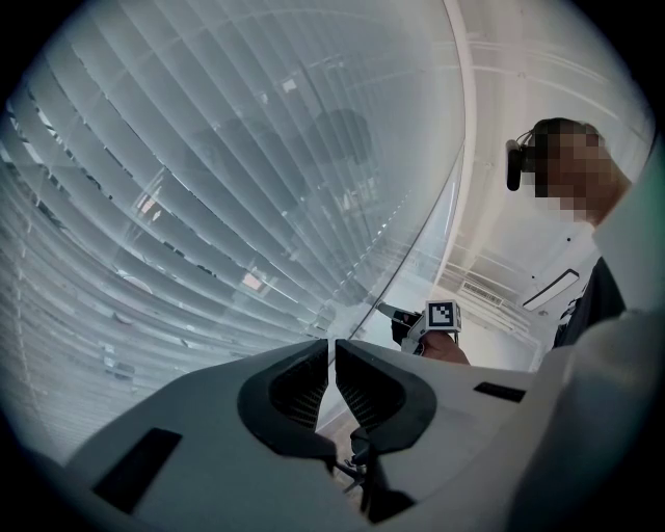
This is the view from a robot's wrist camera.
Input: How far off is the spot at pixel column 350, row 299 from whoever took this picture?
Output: 13.2 in
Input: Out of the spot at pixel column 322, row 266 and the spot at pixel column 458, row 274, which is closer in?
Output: the spot at pixel column 322, row 266
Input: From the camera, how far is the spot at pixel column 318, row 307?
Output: 10.6 in
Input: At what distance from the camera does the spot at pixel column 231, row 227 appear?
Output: 5.0 in
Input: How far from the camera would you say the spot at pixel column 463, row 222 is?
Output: 84.5 in
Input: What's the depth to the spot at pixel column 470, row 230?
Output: 83.7 in
